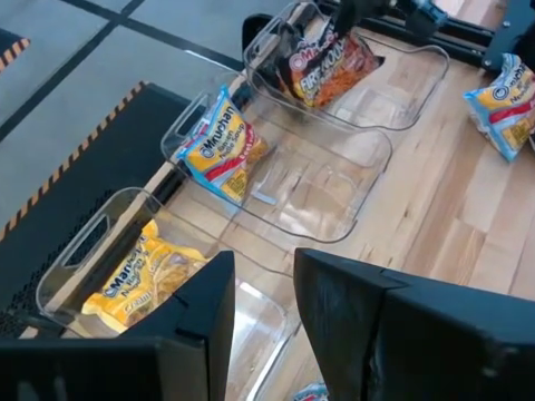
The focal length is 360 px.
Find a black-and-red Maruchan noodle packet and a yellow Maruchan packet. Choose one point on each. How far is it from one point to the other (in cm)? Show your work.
Black-and-red Maruchan noodle packet: at (323, 65), depth ≈ 51.1 cm
Yellow Maruchan packet: at (161, 263), depth ≈ 44.3 cm
Difference across the image ≈ 34.8 cm
Depth difference = 51.1 - 44.3 = 6.8 cm
Distance = sqrt(difference across the image^2 + depth difference^2) = sqrt(34.8^2 + 6.8^2) = 35.5 cm
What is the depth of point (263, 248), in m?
0.498
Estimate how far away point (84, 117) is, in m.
1.796
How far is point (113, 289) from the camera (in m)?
0.449
